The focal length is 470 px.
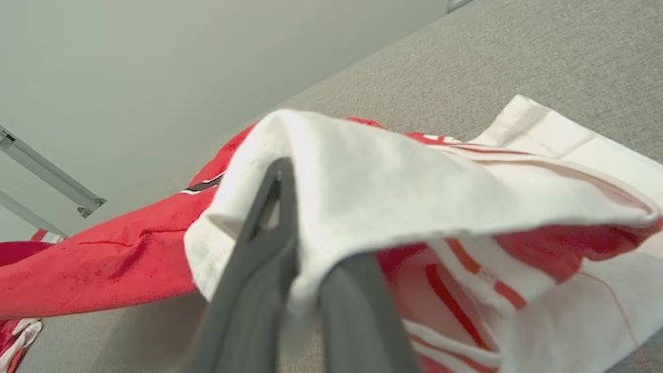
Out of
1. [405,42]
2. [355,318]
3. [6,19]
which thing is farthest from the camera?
[6,19]

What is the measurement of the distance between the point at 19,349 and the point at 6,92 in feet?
2.241

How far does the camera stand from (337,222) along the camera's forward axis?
9.1 centimetres

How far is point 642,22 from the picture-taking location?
257 mm

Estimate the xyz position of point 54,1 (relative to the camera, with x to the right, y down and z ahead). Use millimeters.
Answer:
(-486, -323, 743)

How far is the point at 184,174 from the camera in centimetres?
52.7

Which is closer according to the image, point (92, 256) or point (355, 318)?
point (355, 318)

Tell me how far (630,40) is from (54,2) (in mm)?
848

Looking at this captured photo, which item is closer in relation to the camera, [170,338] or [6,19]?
[170,338]

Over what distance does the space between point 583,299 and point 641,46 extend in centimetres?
14.3

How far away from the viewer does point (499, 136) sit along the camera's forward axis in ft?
0.850

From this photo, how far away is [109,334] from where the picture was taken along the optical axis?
1.277 feet

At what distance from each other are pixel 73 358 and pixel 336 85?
341 mm

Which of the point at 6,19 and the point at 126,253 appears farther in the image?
the point at 6,19

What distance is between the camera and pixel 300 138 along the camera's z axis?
0.110 m

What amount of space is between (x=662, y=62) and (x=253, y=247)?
23.9cm

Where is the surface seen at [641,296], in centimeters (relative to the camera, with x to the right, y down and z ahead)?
(10.9, 3.8, 18.0)

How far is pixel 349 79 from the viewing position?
431 millimetres

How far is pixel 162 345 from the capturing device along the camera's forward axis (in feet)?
1.088

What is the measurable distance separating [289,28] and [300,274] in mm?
711

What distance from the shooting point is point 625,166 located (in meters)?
0.209

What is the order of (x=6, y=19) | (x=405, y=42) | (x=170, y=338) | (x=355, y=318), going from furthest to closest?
1. (x=6, y=19)
2. (x=405, y=42)
3. (x=170, y=338)
4. (x=355, y=318)

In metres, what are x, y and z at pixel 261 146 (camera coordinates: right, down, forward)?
(-0.017, -0.010, 0.116)
